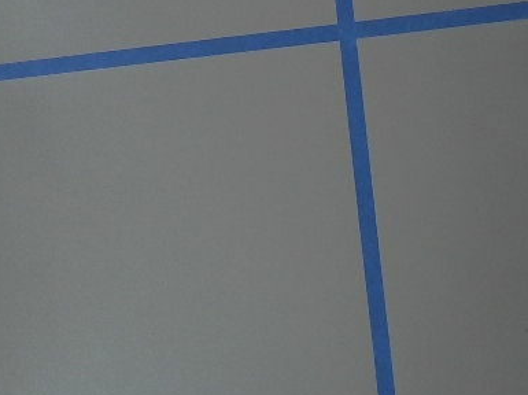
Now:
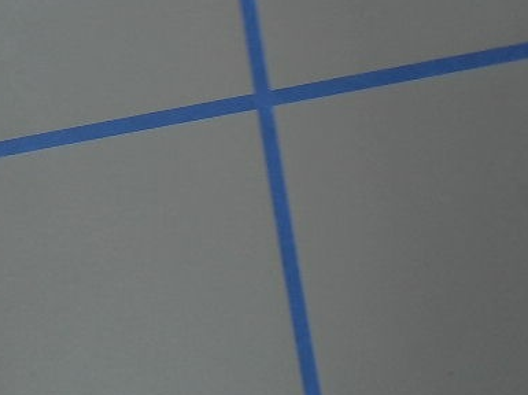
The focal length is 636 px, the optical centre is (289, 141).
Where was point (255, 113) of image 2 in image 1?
[338, 44]
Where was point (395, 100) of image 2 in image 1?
[488, 41]
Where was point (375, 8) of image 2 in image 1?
out of view
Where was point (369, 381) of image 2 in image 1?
[438, 332]
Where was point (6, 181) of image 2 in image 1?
[71, 98]
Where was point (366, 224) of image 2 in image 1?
[447, 169]
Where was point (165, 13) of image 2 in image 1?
out of view
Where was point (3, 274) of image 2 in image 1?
[62, 195]
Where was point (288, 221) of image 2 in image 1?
[365, 160]
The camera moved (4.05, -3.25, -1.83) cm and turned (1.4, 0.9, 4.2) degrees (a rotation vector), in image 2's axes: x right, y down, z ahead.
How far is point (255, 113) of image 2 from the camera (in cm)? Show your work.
In image 1: (338, 44)
Lens distortion: small
Corrected for the turn = (338, 44) rotated by (-1.4, -0.9, -4.2) degrees = (321, 57)
Shift in x = 321 − 255 = 66 px
Pixels from centre = 321 − 289 = 32 px
Depth = (focal length × move right − pixels from centre × move ahead) ÷ shift = (636 × 4.05 − 32 × (-1.83)) ÷ 66 = (2575.8 − (-58.56)) ÷ 66 = 2634.36 ÷ 66 = 39.9 cm
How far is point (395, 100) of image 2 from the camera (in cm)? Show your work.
In image 1: (488, 41)
Lens distortion: small
Corrected for the turn = (488, 41) rotated by (-1.4, -0.9, -4.2) degrees = (469, 43)
Shift in x = 469 − 395 = 74 px
Pixels from centre = 469 − 289 = 180 px
Depth = (focal length × move right − pixels from centre × move ahead) ÷ shift = (636 × 4.05 − 180 × (-1.83)) ÷ 74 = (2575.8 − (-329.4)) ÷ 74 = 2905.2 ÷ 74 = 39.3 cm
